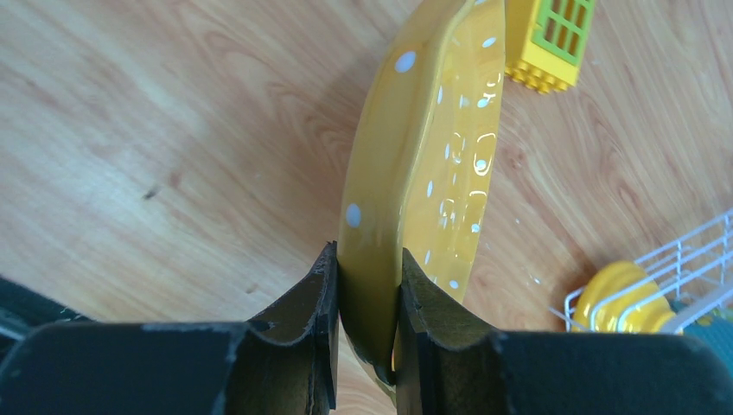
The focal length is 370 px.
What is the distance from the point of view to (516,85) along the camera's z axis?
12.51 inches

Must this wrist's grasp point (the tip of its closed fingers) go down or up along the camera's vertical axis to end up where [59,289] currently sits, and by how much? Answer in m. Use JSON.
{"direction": "down", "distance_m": 0.024}

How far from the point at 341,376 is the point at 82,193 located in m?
0.205

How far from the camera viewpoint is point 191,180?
0.713 ft

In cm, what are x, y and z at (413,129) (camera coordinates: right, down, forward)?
(1.2, -2.4, 10.8)

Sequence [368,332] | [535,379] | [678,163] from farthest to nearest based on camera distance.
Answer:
[678,163], [368,332], [535,379]

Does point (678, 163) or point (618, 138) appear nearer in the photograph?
point (618, 138)

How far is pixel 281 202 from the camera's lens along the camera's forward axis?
242 millimetres

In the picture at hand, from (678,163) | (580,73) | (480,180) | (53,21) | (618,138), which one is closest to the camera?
(53,21)

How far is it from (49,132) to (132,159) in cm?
3.7

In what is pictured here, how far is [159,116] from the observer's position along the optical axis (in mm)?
206

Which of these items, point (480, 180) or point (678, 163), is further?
point (678, 163)

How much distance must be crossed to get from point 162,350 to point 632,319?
40.0 centimetres

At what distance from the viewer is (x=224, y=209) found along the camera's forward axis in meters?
0.228

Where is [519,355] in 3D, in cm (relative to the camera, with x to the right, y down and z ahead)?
(1.3, 1.3, 3.3)

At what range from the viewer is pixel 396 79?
113mm

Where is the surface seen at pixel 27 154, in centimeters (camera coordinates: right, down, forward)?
(-17.2, -2.8, 18.3)

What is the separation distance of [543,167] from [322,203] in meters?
0.216

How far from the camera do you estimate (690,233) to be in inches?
19.26

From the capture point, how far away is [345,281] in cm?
11.6

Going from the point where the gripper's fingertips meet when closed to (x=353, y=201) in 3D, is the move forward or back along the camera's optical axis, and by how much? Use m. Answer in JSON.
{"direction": "back", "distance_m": 0.037}

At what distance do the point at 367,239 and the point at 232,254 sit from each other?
0.497 feet

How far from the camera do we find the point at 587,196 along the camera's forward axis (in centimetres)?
38.1

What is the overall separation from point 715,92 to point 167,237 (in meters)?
0.627

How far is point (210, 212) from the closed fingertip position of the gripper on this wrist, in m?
0.123

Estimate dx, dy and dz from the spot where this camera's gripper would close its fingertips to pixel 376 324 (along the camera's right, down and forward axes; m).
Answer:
(0.002, 0.017, -0.037)

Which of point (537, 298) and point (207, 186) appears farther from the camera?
point (537, 298)
